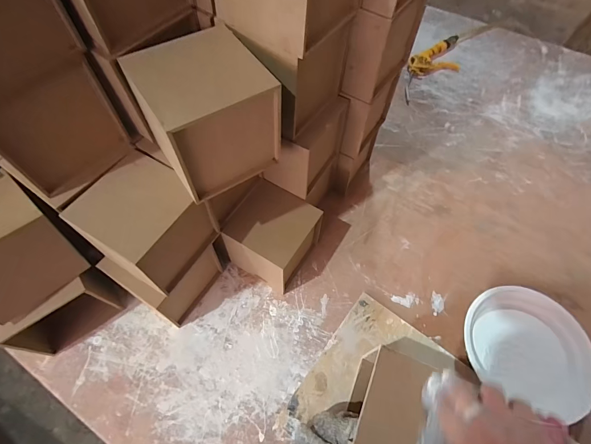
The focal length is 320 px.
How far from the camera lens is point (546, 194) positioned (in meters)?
0.633

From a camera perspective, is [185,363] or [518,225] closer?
[185,363]

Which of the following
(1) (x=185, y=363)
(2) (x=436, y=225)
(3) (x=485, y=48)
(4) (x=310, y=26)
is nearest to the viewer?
(4) (x=310, y=26)

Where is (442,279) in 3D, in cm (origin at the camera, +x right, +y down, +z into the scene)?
(25.2, 9.9, 54.5)

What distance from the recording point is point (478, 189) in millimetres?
635

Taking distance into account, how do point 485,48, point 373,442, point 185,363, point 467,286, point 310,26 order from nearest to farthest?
point 310,26, point 373,442, point 185,363, point 467,286, point 485,48

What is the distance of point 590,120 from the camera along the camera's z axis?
2.399 feet

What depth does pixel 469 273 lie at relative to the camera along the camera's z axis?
551mm

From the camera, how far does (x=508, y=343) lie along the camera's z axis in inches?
19.00

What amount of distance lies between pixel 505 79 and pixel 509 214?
406 millimetres

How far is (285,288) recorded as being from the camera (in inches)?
21.02

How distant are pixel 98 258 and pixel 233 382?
0.258 meters

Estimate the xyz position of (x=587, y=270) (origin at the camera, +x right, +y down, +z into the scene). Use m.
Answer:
(0.507, 0.084, 0.551)

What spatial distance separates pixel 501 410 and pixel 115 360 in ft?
1.631

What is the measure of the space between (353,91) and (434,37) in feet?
1.942

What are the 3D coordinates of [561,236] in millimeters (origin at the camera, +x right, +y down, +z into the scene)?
(490, 27, 586)

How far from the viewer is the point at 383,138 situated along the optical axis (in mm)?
707

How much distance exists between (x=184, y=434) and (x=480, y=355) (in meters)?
0.434

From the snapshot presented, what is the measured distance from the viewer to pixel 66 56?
322mm

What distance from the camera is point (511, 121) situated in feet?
2.389

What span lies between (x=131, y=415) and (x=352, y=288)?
37.4 cm

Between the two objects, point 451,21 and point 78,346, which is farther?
point 451,21

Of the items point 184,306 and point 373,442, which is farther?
point 184,306
